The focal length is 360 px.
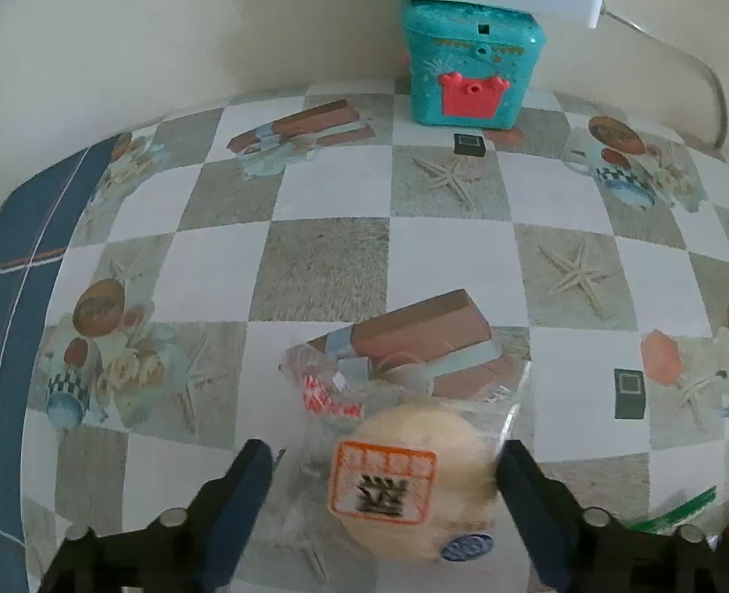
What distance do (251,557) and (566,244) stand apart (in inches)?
8.68

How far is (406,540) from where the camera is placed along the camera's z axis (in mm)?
90

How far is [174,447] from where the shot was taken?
0.145m

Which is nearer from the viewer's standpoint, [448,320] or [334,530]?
[334,530]

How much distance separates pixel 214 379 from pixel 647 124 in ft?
1.264

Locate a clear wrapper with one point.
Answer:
(413, 494)

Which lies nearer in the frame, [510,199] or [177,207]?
[510,199]

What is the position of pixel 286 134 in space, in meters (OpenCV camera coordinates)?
(-0.055, -0.115, 0.232)

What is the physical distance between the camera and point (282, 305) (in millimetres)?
172

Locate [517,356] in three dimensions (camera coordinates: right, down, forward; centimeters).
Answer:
(6.8, 2.5, 15.0)

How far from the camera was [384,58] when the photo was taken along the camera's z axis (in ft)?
0.787

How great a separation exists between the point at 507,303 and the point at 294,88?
0.779 ft

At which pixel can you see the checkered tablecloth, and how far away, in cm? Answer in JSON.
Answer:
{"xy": [324, 211], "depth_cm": 19.6}

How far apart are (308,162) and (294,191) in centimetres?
2.6

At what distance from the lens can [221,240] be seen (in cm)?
19.5

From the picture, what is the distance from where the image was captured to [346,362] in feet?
0.513

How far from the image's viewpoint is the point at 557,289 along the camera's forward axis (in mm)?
163

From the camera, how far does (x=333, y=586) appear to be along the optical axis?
0.113m

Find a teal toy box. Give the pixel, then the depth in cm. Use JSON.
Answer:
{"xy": [466, 63], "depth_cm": 17.0}

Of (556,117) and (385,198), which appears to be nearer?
(385,198)
